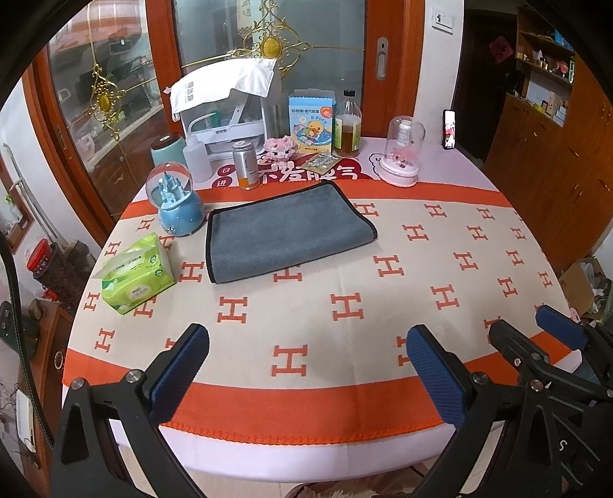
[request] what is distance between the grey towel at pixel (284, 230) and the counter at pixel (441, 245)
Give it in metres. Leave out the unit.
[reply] 0.314
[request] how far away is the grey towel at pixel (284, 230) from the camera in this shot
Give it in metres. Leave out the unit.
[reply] 0.435
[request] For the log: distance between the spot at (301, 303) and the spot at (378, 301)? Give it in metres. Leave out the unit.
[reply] 0.119
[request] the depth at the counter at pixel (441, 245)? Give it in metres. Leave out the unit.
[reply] 0.418
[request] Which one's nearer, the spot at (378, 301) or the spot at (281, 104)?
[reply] spot at (378, 301)
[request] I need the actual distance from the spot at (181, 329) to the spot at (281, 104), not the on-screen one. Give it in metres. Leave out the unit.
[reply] 0.679
